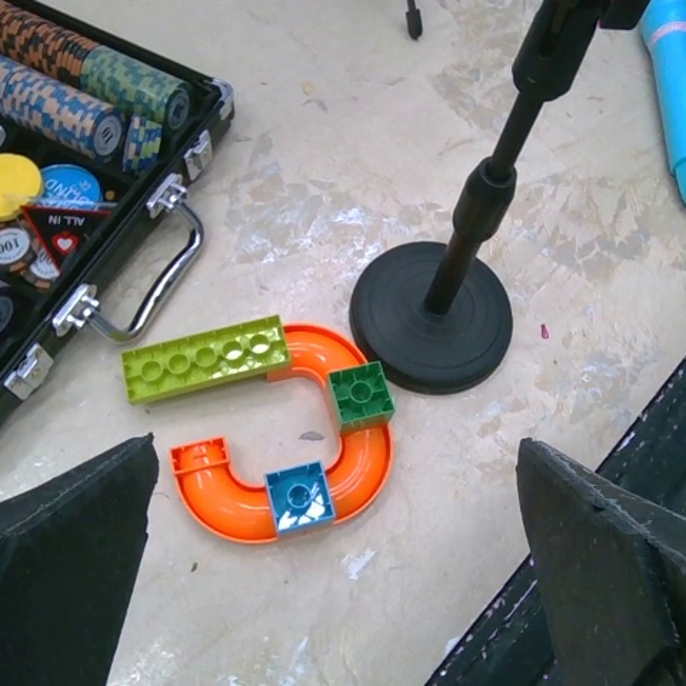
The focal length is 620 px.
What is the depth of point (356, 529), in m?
0.357
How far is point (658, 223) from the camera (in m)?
0.480
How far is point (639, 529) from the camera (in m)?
0.087
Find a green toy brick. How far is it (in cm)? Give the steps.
Location: (202, 360)
Endpoints: (125, 379), (285, 341)
Apparent span = √((285 − 125)² + (379 − 341)²) = 164 px
True span ≈ 9.5 cm
Distance = focal length × true span / apparent span = 620 × 9.5 / 164 = 35.9 cm
